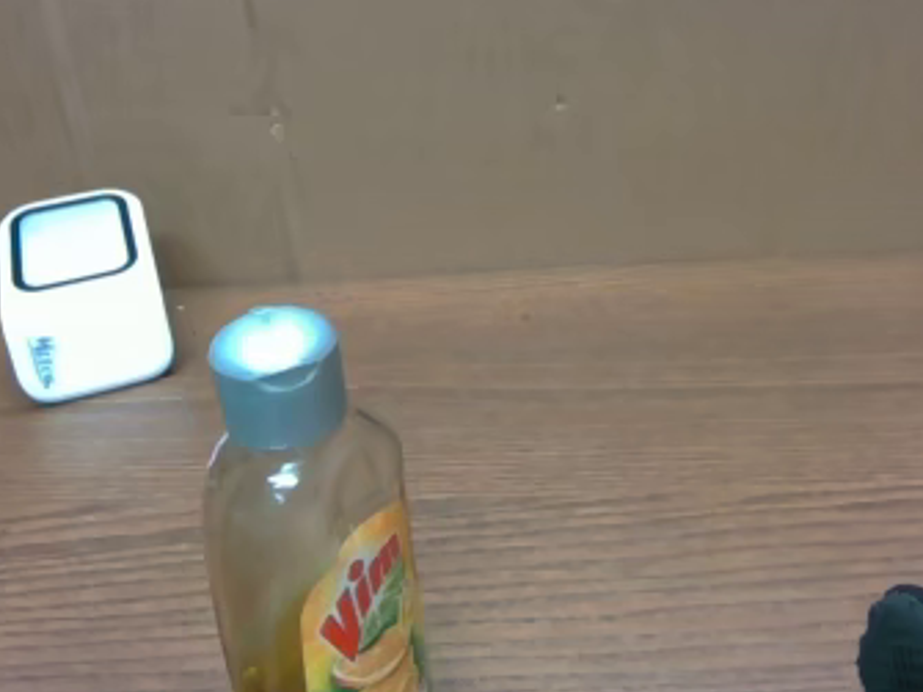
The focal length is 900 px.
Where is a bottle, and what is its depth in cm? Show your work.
Pixel: (315, 580)
Endpoints: (211, 573), (410, 542)
Size in pixels = √((410 - 211)² + (573 - 542)²) = 201 px
Physical size ≈ 5.1 cm
Distance from the camera = focal length · physical size / size in pixels = 900 · 5.1 / 201 = 22.8 cm
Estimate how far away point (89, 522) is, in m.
0.422
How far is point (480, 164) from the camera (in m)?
0.612
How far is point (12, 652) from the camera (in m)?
0.351
